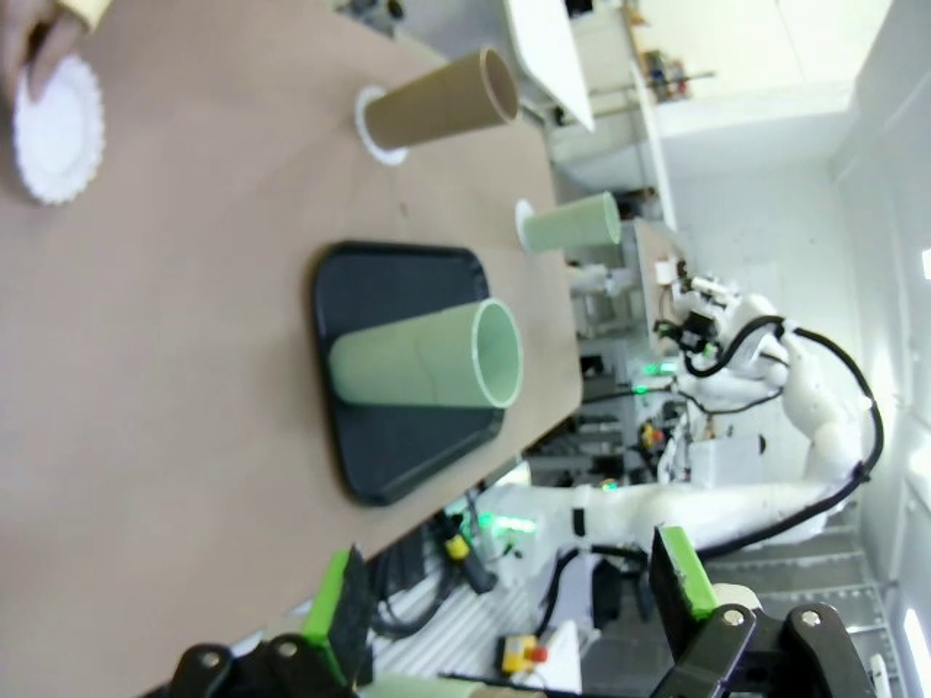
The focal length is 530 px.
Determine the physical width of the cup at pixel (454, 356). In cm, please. 7.2 centimeters.
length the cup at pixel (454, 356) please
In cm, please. 17.2 centimeters.
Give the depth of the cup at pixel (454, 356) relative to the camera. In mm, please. 390 millimeters.
